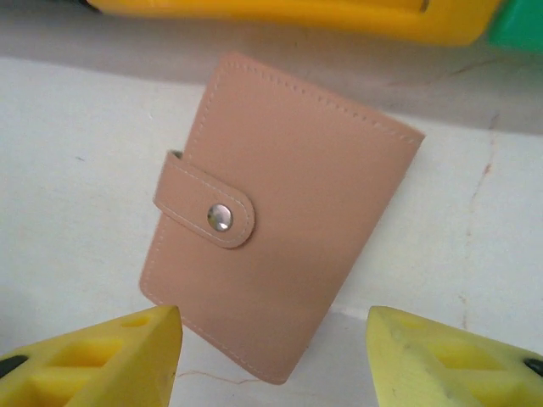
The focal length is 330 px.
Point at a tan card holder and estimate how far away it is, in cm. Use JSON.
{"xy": [281, 228], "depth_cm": 11.5}
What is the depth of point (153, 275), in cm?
13.5
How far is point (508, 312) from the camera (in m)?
0.117
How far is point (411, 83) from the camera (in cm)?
11.5
